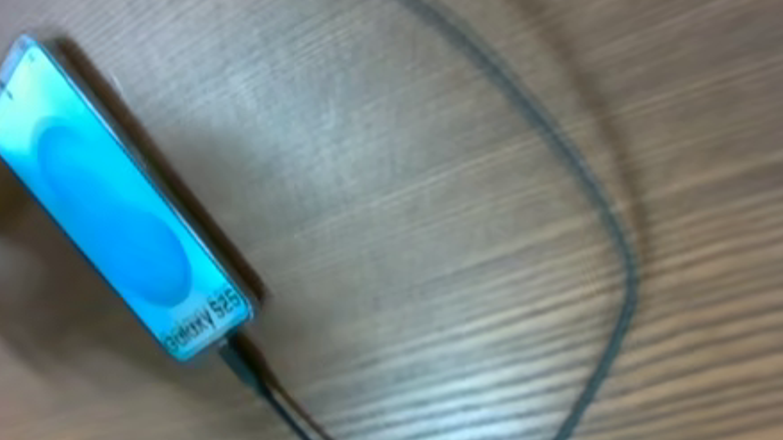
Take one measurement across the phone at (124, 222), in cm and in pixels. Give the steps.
Actual span ≈ 14.7 cm
Opposite edges: (0, 70), (220, 339)
Apparent span = √((220 - 0)² + (339 - 70)²) = 348 px
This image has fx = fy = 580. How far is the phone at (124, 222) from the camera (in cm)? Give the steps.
Depth = focal length · actual span / apparent span = 580 · 14.7 / 348 = 24.5 cm
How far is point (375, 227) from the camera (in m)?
0.230
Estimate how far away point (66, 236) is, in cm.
28.1
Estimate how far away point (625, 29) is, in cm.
17.6
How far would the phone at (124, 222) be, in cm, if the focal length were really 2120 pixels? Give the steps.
Depth = focal length · actual span / apparent span = 2120 · 14.7 / 348 = 89.6 cm
